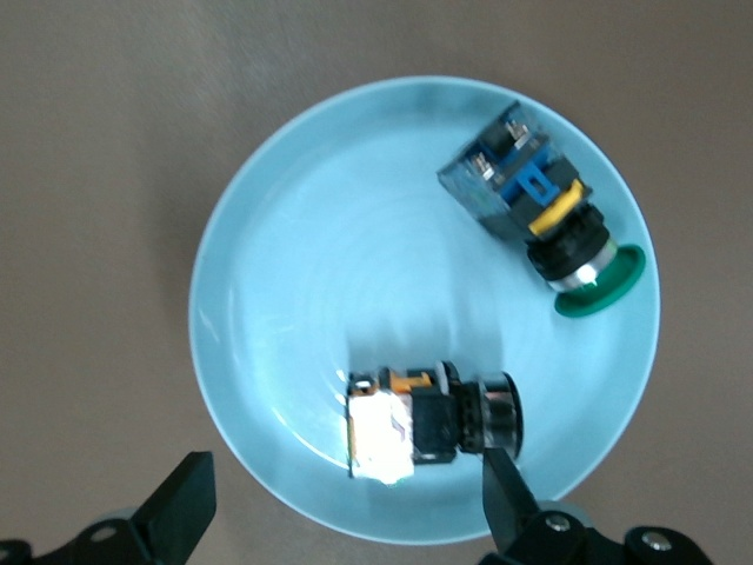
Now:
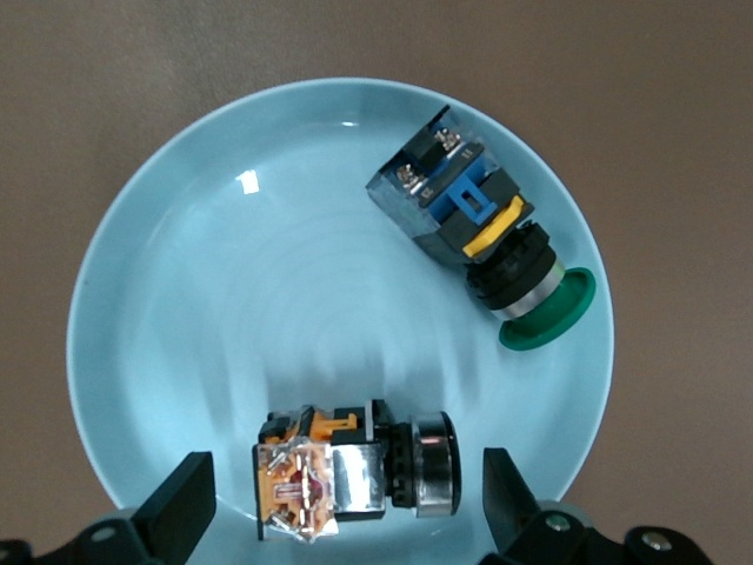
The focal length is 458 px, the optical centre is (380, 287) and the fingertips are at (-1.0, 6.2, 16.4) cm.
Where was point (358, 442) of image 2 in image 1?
[433, 396]
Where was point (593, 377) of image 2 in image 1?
[639, 344]
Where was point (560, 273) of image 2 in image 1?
[613, 250]
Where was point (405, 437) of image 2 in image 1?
[473, 393]
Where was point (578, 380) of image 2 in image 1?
[625, 347]
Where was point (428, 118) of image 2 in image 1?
[497, 111]
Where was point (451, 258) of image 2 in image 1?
[516, 236]
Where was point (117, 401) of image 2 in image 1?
[226, 359]
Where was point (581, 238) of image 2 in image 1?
[631, 217]
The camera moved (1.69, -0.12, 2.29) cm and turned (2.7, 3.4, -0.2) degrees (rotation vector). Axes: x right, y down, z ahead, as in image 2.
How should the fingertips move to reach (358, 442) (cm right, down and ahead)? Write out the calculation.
Match in image 1: (433, 396)
Lens distortion: small
Corrected for the turn = (433, 396) rotated by (-2.7, -3.4, 0.2) degrees = (406, 419)
Shift in x = 406 − 358 = 48 px
Pixels from centre = 406 − 380 = 26 px
Depth = (focal length × move right − pixels from centre × move ahead) ÷ shift = (458 × 1.69 − 26 × 2.29) ÷ 48 = (774.02 − 59.54) ÷ 48 = 714.48 ÷ 48 = 14.9 cm
Right of the camera = (x − centre x) × depth ÷ focal length = (358 − 380) × 14.9 ÷ 458 = -0.7 cm
Down from the camera = (y − centre y) × depth ÷ focal length = (442 − 287) × 14.9 ÷ 458 = 5.0 cm
Offset = (right, down, depth) − fingertips = (-0.7, 5.0, 14.9) − (-1.0, 6.2, 16.4) = (0.3, -1.2, -1.5) cm
Between the fingers? maybe
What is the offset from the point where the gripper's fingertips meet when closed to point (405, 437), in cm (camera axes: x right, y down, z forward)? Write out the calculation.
Match in image 1: (473, 393)
Lens distortion: small
Corrected for the turn = (473, 393) rotated by (-2.7, -3.4, 0.2) degrees = (446, 415)
Shift in x = 446 − 405 = 41 px
Pixels from centre = 446 − 380 = 66 px
Depth = (focal length × move right − pixels from centre × move ahead) ÷ shift = (458 × 1.69 − 66 × 2.29) ÷ 41 = (774.02 − 151.14) ÷ 41 = 622.88 ÷ 41 = 15.2 cm
Right of the camera = (x − centre x) × depth ÷ focal length = (405 − 380) × 15.2 ÷ 458 = 0.8 cm
Down from the camera = (y − centre y) × depth ÷ focal length = (437 − 287) × 15.2 ÷ 458 = 5.0 cm
Offset = (right, down, depth) − fingertips = (0.8, 5.0, 15.2) − (-1.0, 6.2, 16.4) = (1.8, -1.2, -1.2) cm
Between the fingers? maybe
